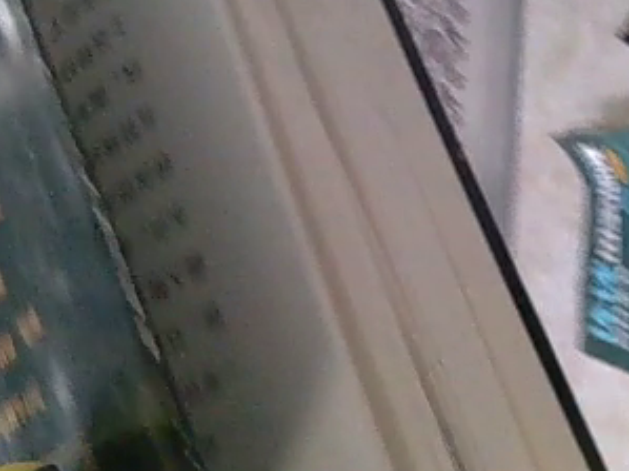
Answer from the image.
<question>Estimate the distance between the camera and the spot at pixel column 554, row 125.
1. 48 inches
2. 25 inches
3. 7 inches
4. 13 inches</question>
<answer>2. 25 inches</answer>
<question>What is the true 3D distance from the spot at pixel column 327, row 70 to the spot at pixel column 606, row 194?
1. 19 inches
2. 10 inches</question>
<answer>1. 19 inches</answer>
<question>Between the spot at pixel column 28, row 402 and the spot at pixel column 295, row 434, how far is it?
1. 2 inches
2. 1 inch</question>
<answer>1. 2 inches</answer>
